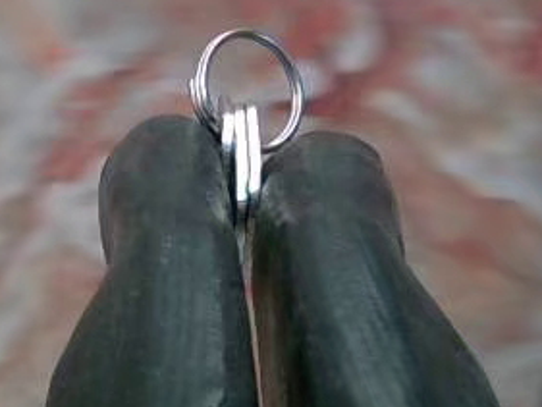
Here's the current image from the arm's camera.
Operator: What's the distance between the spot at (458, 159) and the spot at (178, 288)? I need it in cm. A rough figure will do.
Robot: 36 cm
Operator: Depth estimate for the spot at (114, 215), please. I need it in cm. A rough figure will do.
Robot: 8 cm
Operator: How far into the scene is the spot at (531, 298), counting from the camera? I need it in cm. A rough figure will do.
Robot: 44 cm
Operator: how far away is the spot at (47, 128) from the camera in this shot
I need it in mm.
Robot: 420 mm
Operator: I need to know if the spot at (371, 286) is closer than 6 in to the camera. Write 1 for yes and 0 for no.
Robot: 1
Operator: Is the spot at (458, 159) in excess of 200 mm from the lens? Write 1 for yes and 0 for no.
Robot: 1
